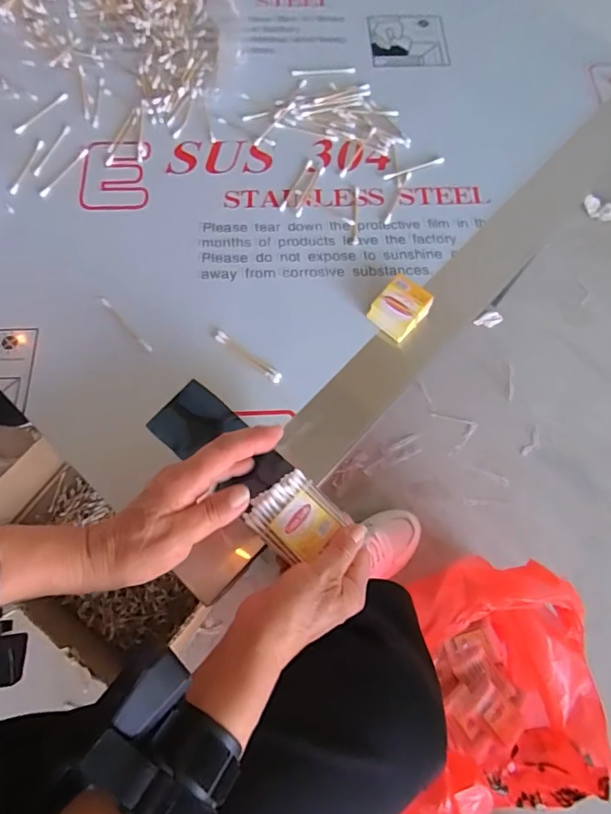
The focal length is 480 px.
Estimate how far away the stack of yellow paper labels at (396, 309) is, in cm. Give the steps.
Edges: (419, 285), (380, 331)
Real size ~ 5.7 cm
Size in pixels = sqrt((419 - 380)**2 + (331 - 285)**2) = 60 px
Distance = focal length * real size / size in pixels = 480 * 5.7 / 60 = 45.6 cm
